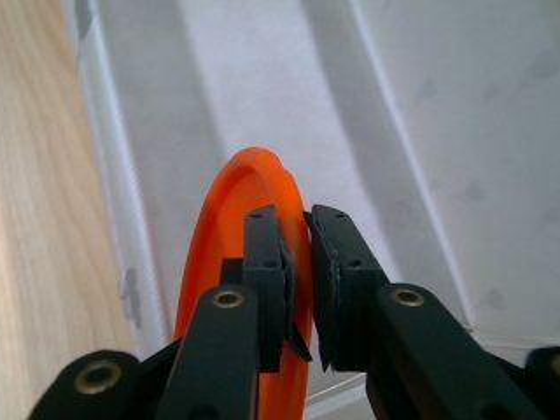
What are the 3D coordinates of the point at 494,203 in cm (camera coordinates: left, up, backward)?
(-17.2, 0.5, -31.3)

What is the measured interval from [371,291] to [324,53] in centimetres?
35.0

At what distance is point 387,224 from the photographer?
35.4 cm

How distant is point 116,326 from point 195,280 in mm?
97

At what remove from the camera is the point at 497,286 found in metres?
0.325

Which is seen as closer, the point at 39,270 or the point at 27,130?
the point at 39,270

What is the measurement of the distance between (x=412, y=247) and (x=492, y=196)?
0.079 meters

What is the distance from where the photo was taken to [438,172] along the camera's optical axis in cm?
35.9

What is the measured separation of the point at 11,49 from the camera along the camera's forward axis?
0.295 m

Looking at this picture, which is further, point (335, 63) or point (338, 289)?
point (335, 63)

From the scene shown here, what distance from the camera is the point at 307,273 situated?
95 mm

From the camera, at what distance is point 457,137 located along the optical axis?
33.1 centimetres

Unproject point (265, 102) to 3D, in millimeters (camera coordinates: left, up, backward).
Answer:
(14, 99, -350)

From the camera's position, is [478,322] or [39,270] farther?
[478,322]

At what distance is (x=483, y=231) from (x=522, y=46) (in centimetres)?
14.4

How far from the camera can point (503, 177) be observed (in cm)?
30.1

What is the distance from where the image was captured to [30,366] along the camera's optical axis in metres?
0.247

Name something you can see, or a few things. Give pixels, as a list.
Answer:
- orange plate (219, 223)
